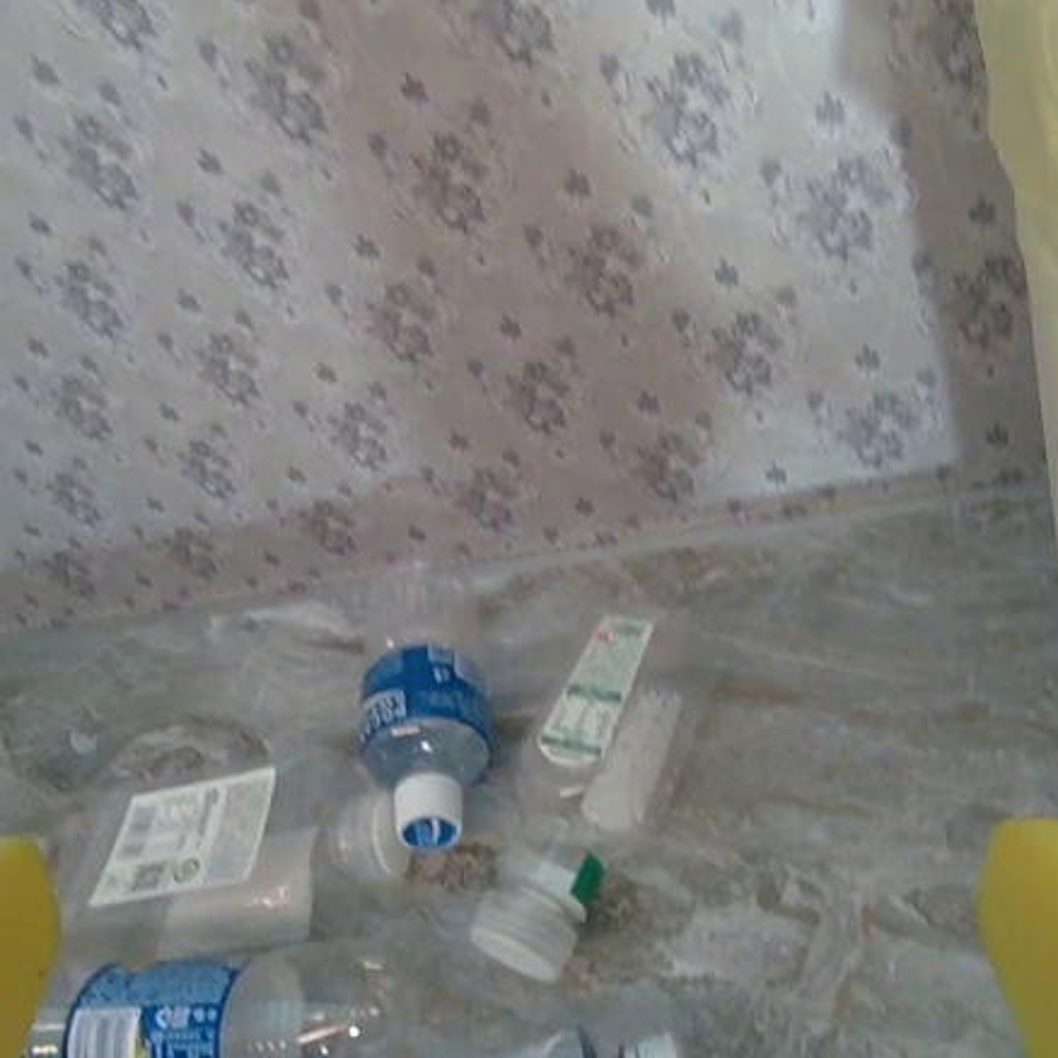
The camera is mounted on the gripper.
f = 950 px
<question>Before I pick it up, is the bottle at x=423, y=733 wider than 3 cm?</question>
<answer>yes</answer>
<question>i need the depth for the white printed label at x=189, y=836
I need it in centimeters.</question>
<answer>Relative to the camera, the white printed label at x=189, y=836 sits at a depth of 45 cm.</answer>
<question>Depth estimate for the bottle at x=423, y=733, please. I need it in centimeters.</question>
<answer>From the lens, the bottle at x=423, y=733 is about 44 cm away.</answer>
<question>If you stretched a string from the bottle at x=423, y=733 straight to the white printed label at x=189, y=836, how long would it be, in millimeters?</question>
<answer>The bottle at x=423, y=733 and the white printed label at x=189, y=836 sit about 124 mm from each other.</answer>
